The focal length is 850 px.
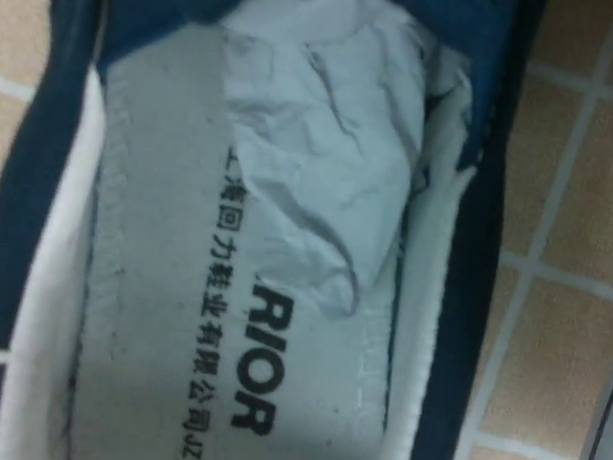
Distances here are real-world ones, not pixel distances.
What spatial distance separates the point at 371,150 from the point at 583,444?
89mm

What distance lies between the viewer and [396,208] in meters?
0.14

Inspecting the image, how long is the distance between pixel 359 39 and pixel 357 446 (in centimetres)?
7.6

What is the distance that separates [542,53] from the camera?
0.565 ft

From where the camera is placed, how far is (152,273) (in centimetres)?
16.0

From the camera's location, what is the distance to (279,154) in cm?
14.6

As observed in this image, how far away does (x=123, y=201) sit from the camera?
0.16 m

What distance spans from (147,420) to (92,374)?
1.3 centimetres

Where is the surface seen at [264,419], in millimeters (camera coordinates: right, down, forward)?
(-8, 36, 162)

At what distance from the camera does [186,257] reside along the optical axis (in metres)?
0.16

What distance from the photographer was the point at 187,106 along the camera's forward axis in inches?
6.11

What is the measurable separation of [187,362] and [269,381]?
0.01 metres

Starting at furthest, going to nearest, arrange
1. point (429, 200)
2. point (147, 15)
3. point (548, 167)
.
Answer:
point (548, 167) > point (429, 200) > point (147, 15)

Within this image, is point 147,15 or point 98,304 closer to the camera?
point 147,15

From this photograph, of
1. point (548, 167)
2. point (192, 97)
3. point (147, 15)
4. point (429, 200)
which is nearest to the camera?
point (147, 15)

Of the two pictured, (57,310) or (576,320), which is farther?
(576,320)

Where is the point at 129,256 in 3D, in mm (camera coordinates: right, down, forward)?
(-32, 5, 159)

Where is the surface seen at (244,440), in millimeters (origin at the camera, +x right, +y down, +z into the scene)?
(-11, 40, 162)

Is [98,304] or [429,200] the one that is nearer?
[429,200]

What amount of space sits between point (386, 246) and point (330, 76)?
3.1 centimetres

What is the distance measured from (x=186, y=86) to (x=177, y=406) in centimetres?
5.9

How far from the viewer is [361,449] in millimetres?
160

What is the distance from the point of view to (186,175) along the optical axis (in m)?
0.16
